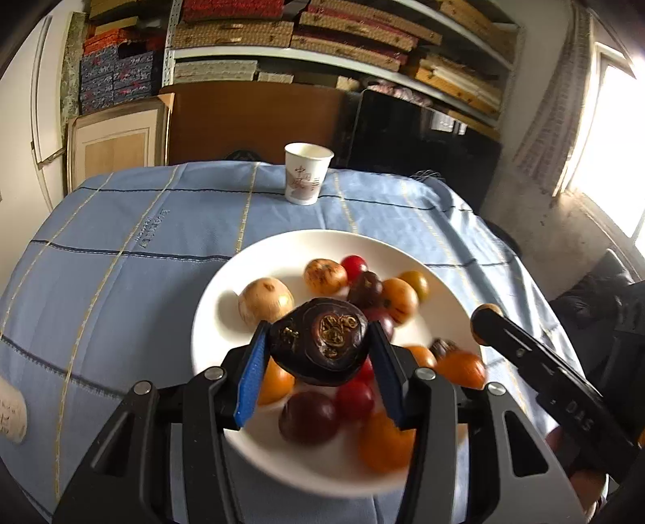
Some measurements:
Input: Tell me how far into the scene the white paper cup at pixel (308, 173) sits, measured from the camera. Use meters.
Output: The white paper cup at pixel (308, 173) sits about 0.346 meters away.
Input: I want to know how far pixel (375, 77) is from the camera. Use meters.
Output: It's 0.983 meters away.
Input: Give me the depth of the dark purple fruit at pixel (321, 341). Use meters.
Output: The dark purple fruit at pixel (321, 341) sits about 0.105 meters away.
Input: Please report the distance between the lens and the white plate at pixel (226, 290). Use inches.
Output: Somewhere near 7.9 inches.
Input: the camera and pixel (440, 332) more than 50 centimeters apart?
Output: No.
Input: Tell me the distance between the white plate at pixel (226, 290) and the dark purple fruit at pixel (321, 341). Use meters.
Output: 0.125 meters
